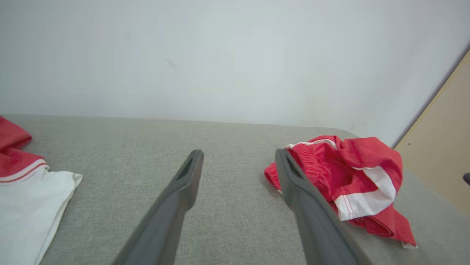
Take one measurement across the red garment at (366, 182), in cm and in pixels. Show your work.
Real size ≈ 18.3 cm
Edges: (329, 135), (415, 244)
Size in pixels = √((415 − 329)² + (244 − 135)²) = 139 px
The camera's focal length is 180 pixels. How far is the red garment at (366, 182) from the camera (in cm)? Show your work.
Distance from the camera = focal length × real size ÷ size in pixels = 180 × 18.3 ÷ 139 = 23.7 cm
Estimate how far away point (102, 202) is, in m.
0.18
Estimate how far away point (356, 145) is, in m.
0.23
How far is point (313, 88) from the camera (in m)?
0.70
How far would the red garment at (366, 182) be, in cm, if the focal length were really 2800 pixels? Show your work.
Distance from the camera = focal length × real size ÷ size in pixels = 2800 × 18.3 ÷ 139 = 368.6 cm
